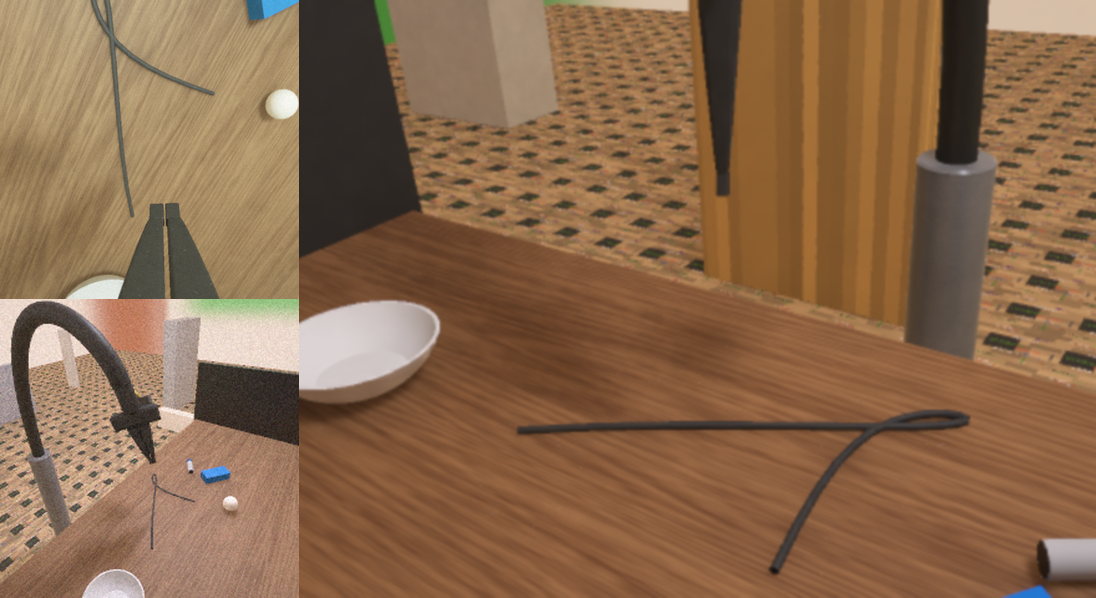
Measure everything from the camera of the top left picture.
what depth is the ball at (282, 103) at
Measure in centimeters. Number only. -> 31.9
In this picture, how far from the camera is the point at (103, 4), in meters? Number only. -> 0.249
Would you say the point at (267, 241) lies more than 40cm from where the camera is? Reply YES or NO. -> YES
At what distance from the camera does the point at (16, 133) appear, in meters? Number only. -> 0.278
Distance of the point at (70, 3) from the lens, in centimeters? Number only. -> 24.1
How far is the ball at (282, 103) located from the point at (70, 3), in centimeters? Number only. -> 28.3
